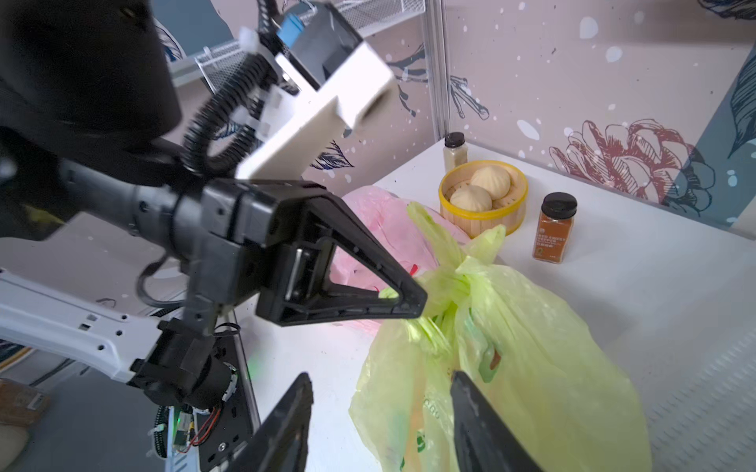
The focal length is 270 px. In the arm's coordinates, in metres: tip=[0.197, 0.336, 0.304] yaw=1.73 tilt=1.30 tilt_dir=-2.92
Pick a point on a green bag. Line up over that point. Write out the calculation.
Green bag: at (494, 328)
Where the gripper would land: below the picture
Error right in the picture ≈ 0.057 m
Error up in the picture ≈ 0.047 m
Picture right, in the arm's axes = (cos(yaw), sin(yaw)) = (cos(1.73), sin(1.73)) = (-0.159, 0.987)
Picture up, in the arm's axes = (-sin(yaw), cos(yaw)) = (-0.987, -0.159)
Move = error right · picture right + error up · picture up = 0.057 · (-0.159, 0.987) + 0.047 · (-0.987, -0.159) = (-0.055, 0.049) m
Goal = tip + move = (0.197, 0.336) + (-0.055, 0.049) = (0.142, 0.385) m
Length of the move = √((-0.055)² + 0.049²) = 0.074 m
Lined up before the move (within 0.02 m)? 0.074 ≥ 0.02, so no
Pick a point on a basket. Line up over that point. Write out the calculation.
Basket: at (508, 213)
Where the gripper would land: below the picture
Error right in the picture ≈ 0.176 m
Error up in the picture ≈ 0.330 m
Picture right, in the arm's axes = (cos(yaw), sin(yaw)) = (cos(1.73), sin(1.73)) = (-0.159, 0.987)
Picture up, in the arm's axes = (-sin(yaw), cos(yaw)) = (-0.987, -0.159)
Move = error right · picture right + error up · picture up = 0.176 · (-0.159, 0.987) + 0.330 · (-0.987, -0.159) = (-0.354, 0.121) m
Goal = tip + move = (0.197, 0.336) + (-0.354, 0.121) = (-0.157, 0.457) m
Length of the move = √((-0.354)² + 0.121²) = 0.374 m
Lined up before the move (within 0.02 m)? 0.374 ≥ 0.02, so no
